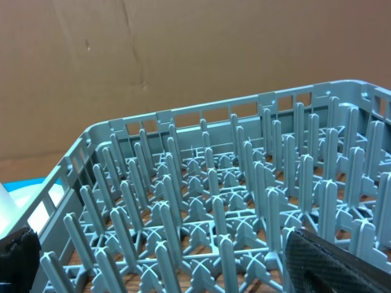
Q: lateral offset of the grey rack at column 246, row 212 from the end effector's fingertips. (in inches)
Maybe 4.2 in right.
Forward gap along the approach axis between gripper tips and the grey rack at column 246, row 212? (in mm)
Roughly 201 mm ahead of the tips.
